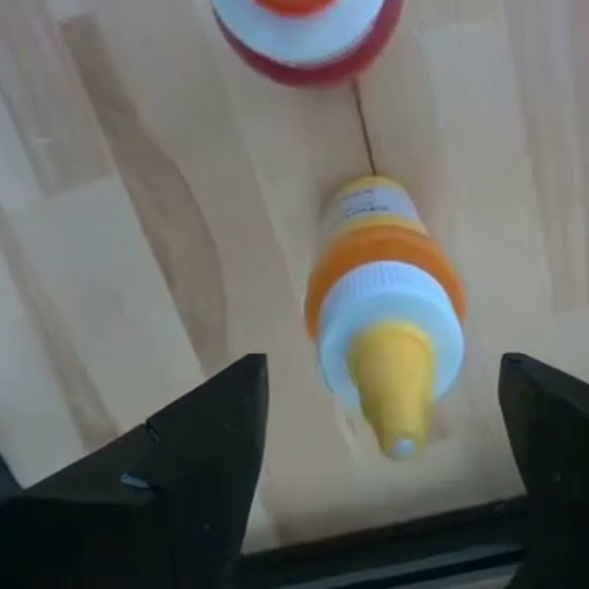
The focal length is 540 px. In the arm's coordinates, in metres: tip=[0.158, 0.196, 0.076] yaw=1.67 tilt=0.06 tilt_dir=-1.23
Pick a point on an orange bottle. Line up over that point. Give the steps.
Orange bottle: at (378, 319)
Where the gripper would land: (392, 257)
Gap right in the image ≈ -0.004 m
Gap up in the image ≈ 0.019 m (measured in the arm's xy plane; from this camera angle, the point appears below the landing spot)
Image right, in the arm's axes = (cos(yaw), sin(yaw)) = (cos(1.67), sin(1.67)) = (-0.099, 0.995)
Image up, in the arm's axes = (-sin(yaw), cos(yaw)) = (-0.995, -0.099)
Move = gap right × image right + gap up × image up = -0.004 × (-0.099, 0.995) + 0.019 × (-0.995, -0.099) = (-0.019, -0.006) m
New position = tip + move = (0.158, 0.196) + (-0.019, -0.006) = (0.139, 0.190) m
Distance to move = √((-0.019)² + (-0.006)²) = 0.01992 m
Lined up before the move (within 0.02 m)? 0.01992 < 0.02, so yes
